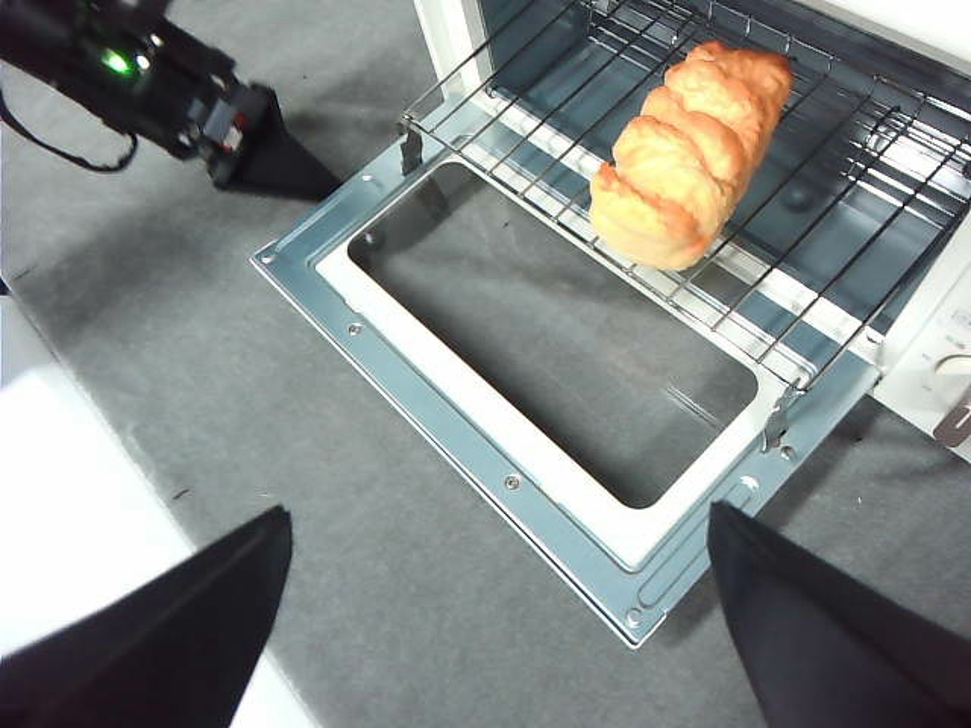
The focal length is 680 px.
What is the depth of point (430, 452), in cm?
37.1
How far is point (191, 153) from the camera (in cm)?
38.4
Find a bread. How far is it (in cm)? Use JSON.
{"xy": [689, 155], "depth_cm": 27.4}
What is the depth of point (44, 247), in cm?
48.6
